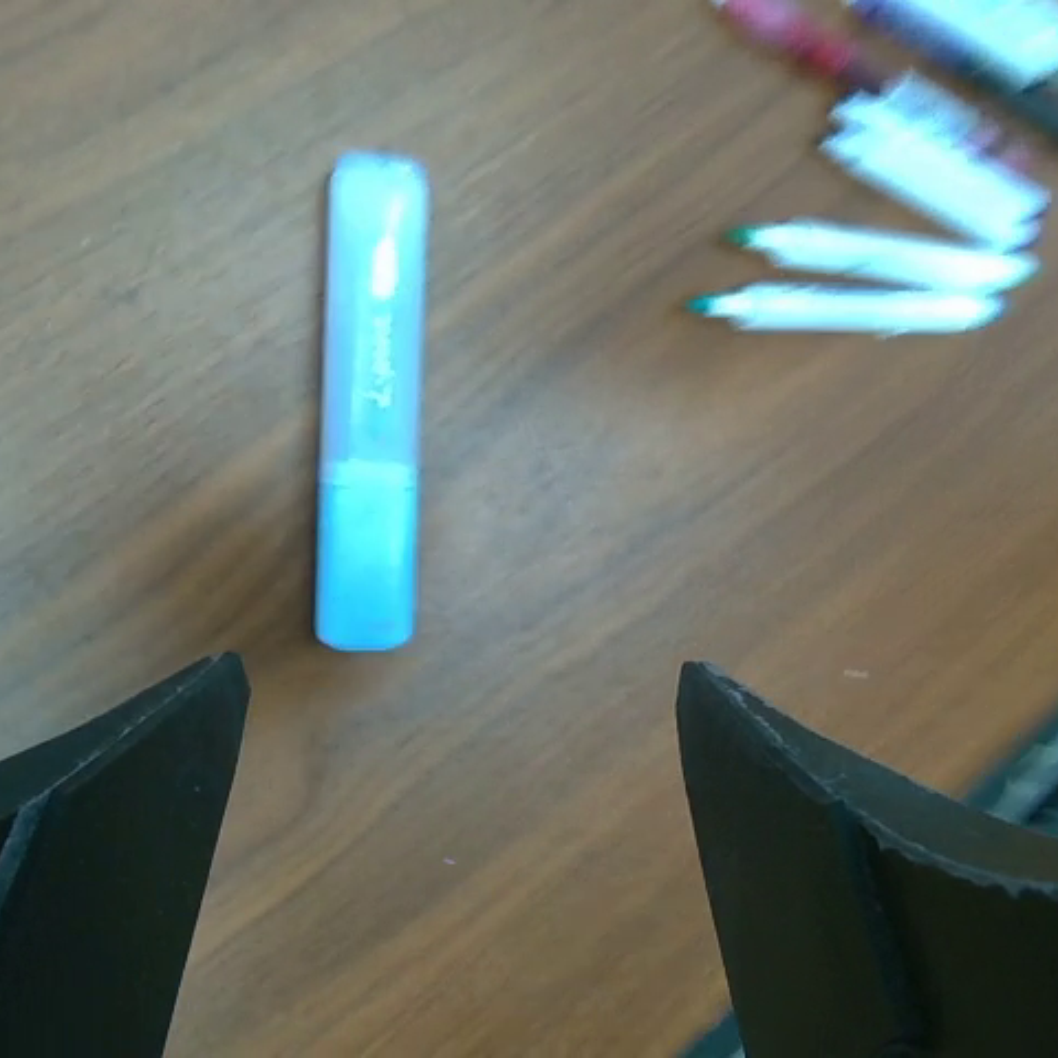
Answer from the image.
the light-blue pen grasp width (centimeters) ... 2.3
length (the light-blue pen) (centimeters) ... 11.8
